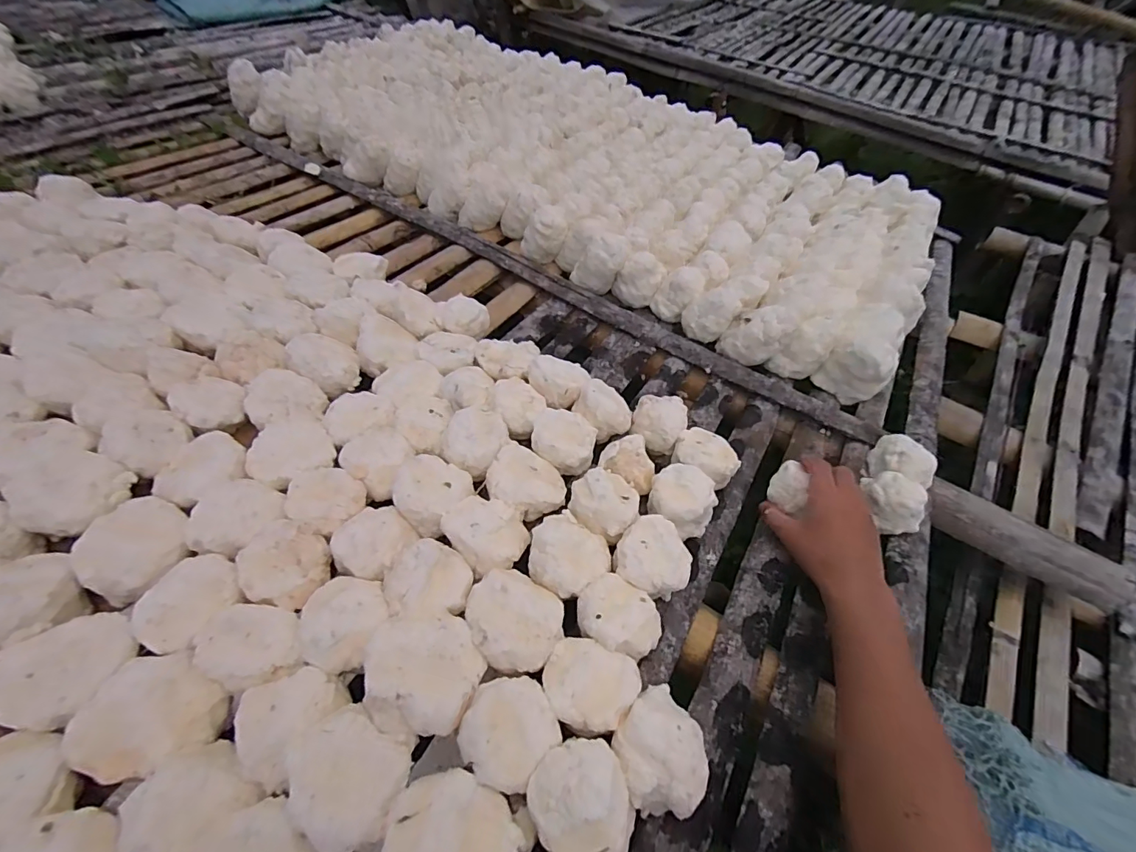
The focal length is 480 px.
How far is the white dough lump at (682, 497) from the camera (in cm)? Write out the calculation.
Edges: (655, 475), (711, 519)
Actual size ≈ 7.6 cm
Size in the image = √((711 − 655)² + (519 − 475)²) = 71 px
Depth = focal length × actual size / size in the image = 480 × 7.6 / 71 = 51.4 cm
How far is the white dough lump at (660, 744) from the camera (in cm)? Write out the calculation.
Edges: (642, 691), (687, 818)
Actual size ≈ 10.1 cm
Size in the image = √((687 − 642)² + (818 − 691)²) = 135 px
Depth = focal length × actual size / size in the image = 480 × 10.1 / 135 = 35.9 cm
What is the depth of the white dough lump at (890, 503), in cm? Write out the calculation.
Edges: (865, 494), (928, 494)
Actual size ≈ 7.3 cm
Size in the image = 928 − 865 = 63 px
Depth = focal length × actual size / size in the image = 480 × 7.3 / 63 = 55.6 cm
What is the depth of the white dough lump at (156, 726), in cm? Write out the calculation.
Edges: (68, 765), (220, 685)
Actual size ≈ 12.1 cm
Size in the image = √((220 − 68)² + (765 − 685)²) = 172 px
Depth = focal length × actual size / size in the image = 480 × 12.1 / 172 = 33.8 cm
